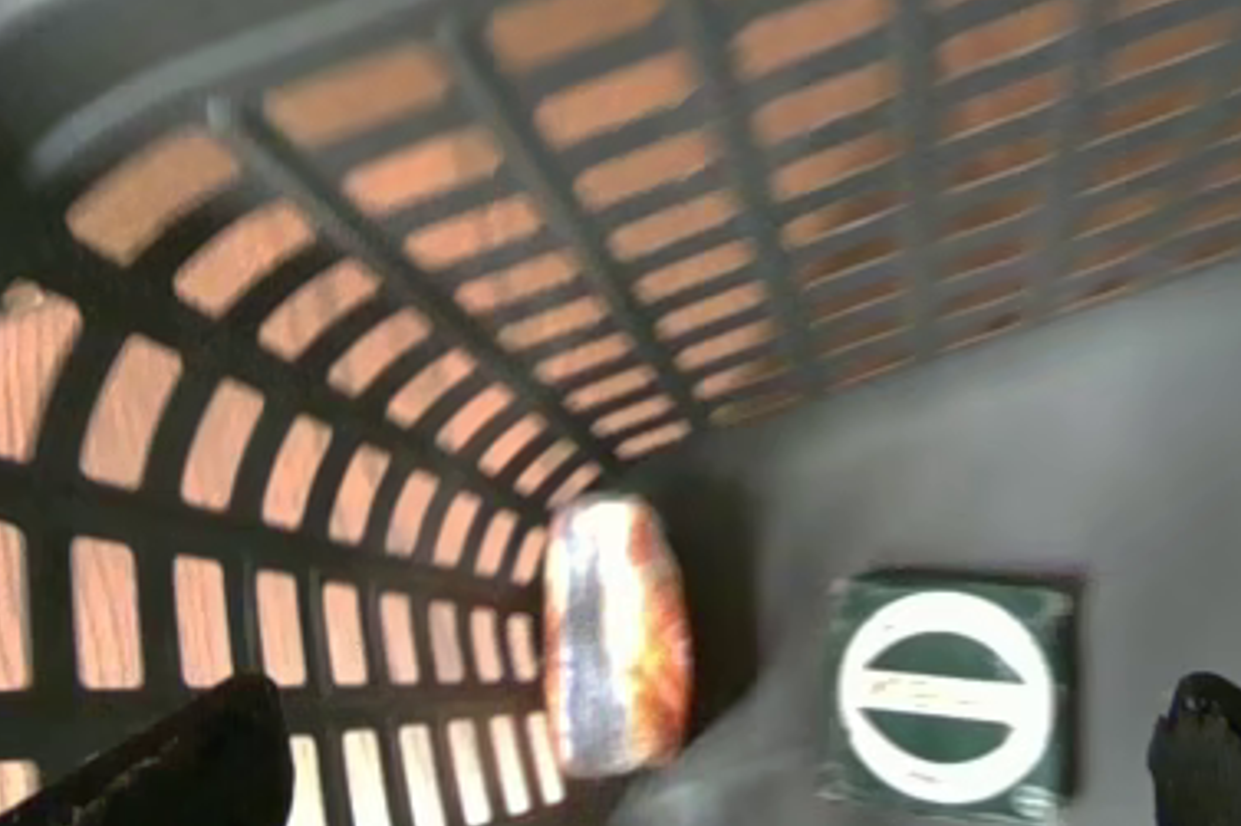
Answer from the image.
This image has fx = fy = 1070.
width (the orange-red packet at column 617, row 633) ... 4.1 cm.
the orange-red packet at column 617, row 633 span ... 7.5 cm.
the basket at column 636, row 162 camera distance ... 20.5 cm.
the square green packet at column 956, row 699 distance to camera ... 29.6 cm.
